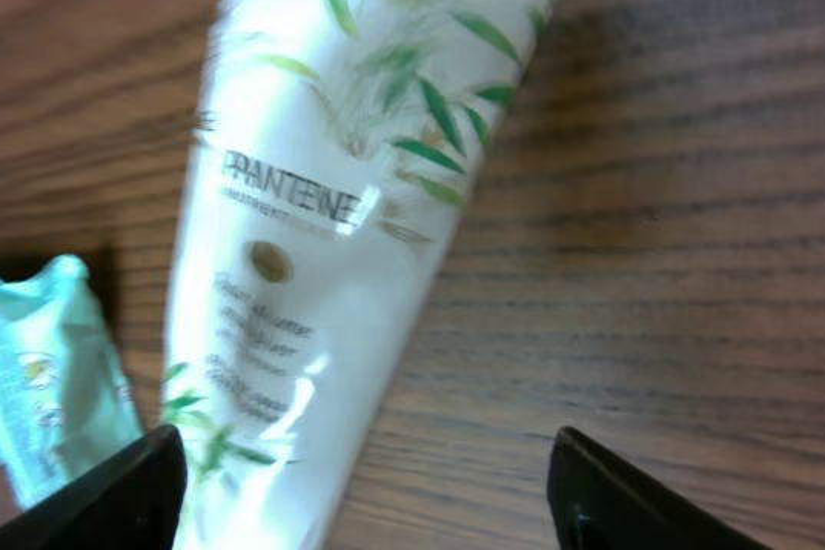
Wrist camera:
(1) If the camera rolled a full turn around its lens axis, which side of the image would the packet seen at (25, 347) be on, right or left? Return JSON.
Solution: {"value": "left"}
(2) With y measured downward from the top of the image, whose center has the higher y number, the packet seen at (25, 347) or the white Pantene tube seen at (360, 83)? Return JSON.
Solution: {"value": "the packet"}
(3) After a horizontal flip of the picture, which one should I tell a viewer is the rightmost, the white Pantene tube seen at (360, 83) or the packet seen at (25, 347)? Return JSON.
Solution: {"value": "the packet"}
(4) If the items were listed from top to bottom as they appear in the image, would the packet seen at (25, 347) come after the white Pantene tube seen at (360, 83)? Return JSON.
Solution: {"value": "yes"}
